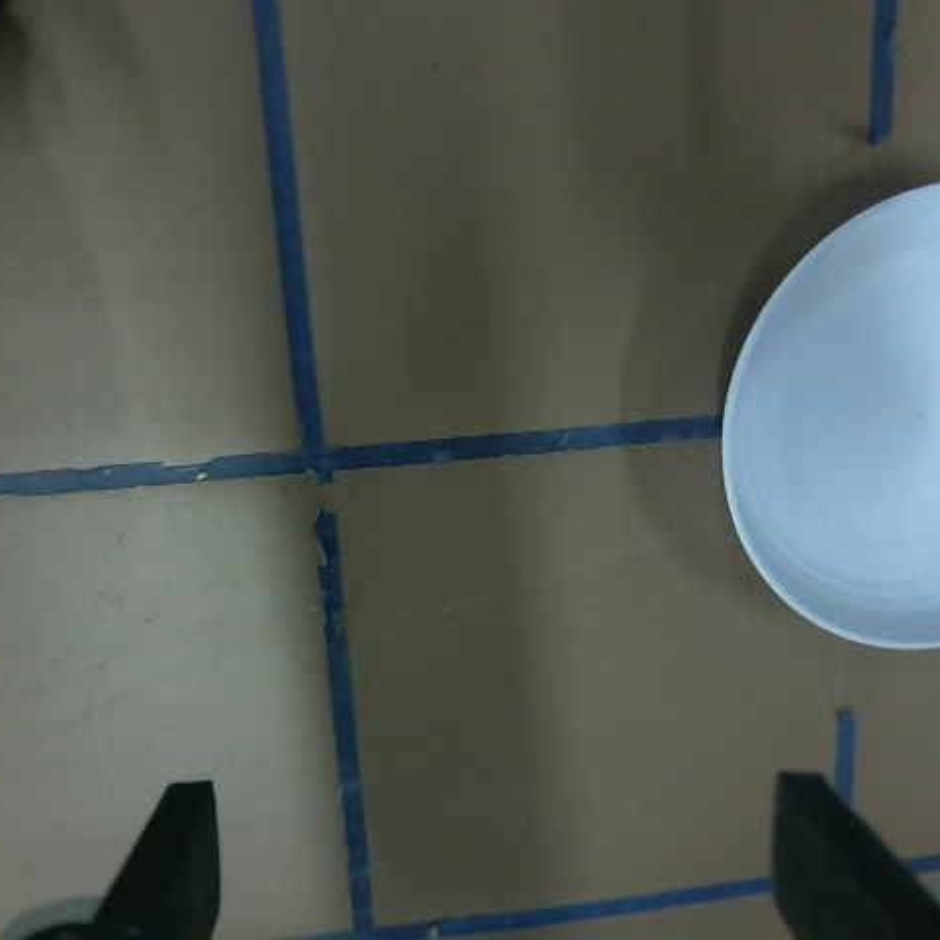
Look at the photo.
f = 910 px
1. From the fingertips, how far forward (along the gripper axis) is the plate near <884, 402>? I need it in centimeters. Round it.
Approximately 25 centimeters.
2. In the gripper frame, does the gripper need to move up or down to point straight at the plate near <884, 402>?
It's up in the gripper's frame.
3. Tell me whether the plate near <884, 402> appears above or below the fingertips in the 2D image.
The plate near <884, 402> appears above the fingertips in the 2D image.
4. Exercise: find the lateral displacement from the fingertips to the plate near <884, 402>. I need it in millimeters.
That's 193 millimeters to the right.
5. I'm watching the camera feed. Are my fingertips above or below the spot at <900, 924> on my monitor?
The fingertips appear above the spot at <900, 924> in the frame.
